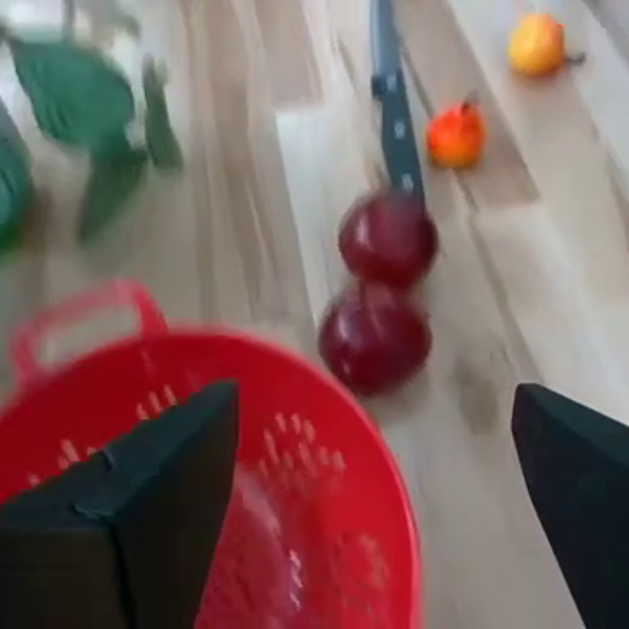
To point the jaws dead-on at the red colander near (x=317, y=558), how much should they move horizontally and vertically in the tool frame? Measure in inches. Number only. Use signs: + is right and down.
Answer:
(-0.6, 4.0)
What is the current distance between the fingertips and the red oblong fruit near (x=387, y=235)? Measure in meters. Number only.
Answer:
0.153
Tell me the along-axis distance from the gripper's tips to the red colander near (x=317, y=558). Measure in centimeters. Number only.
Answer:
7.4
